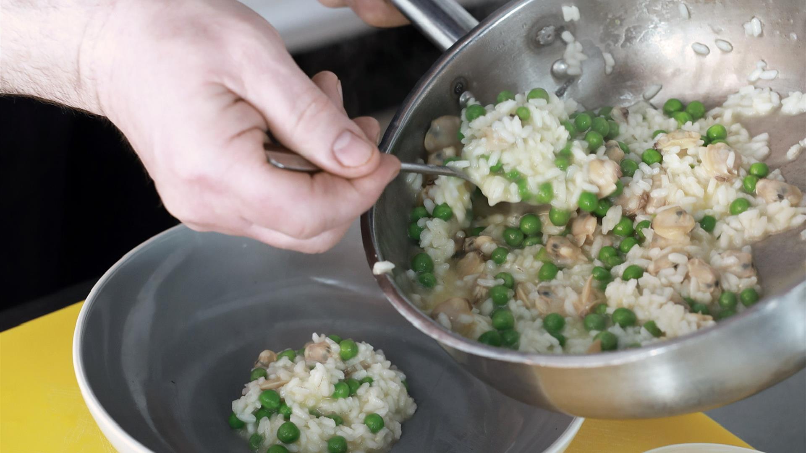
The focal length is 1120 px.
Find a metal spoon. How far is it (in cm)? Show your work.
Position in the image: (309, 167)
Edges: (267, 158), (467, 175)
Size in the image = √((467 − 267)² + (175 − 158)²) = 201 px
True size ≈ 9.6 cm
Depth = focal length × true size / size in the image = 1120 × 9.6 / 201 = 53.5 cm
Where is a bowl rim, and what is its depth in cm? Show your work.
Position in the image: (112, 425)
Edges: (76, 344), (571, 437)
Size in the image = √((571 − 76)² + (437 − 344)²) = 504 px
True size ≈ 25.7 cm
Depth = focal length × true size / size in the image = 1120 × 25.7 / 504 = 57.1 cm
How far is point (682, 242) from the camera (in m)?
0.617
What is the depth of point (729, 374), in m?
0.506
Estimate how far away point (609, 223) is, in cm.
64.4
